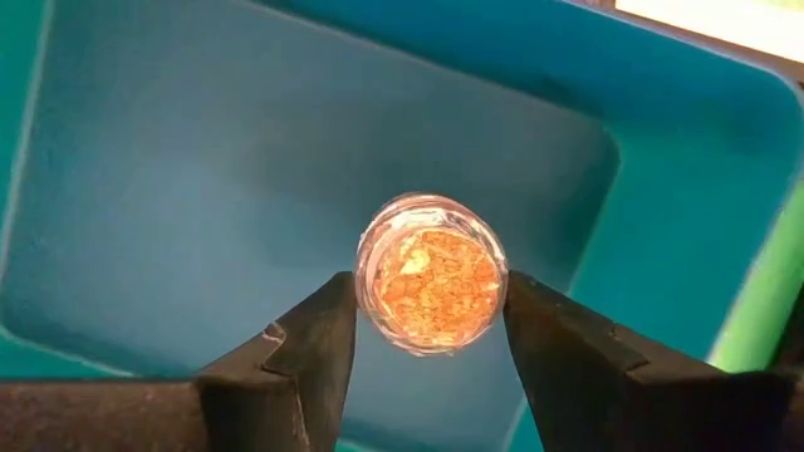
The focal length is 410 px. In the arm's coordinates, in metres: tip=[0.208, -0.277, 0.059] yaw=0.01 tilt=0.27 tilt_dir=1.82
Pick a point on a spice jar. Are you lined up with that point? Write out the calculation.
Spice jar: pixel (430, 273)
Spot straight below the gripper: (440, 292)
Error right in the picture ≈ -0.003 m
Error up in the picture ≈ 0.006 m
Picture right, in the arm's axes = (cos(yaw), sin(yaw)) = (cos(0.01), sin(0.01)) = (1.000, 0.010)
Picture up, in the arm's axes = (-sin(yaw), cos(yaw)) = (-0.010, 1.000)
Move = error right * picture right + error up * picture up = -0.003 * (1.000, 0.010) + 0.006 * (-0.010, 1.000) = (-0.003, 0.006) m
New position = tip + move = (0.208, -0.277) + (-0.003, 0.006) = (0.205, -0.271) m
Length of the move = sqrt((-0.003)^2 + 0.006^2) = 0.007 m
Lined up (within 0.02 m)? 0.007 < 0.02, so yes
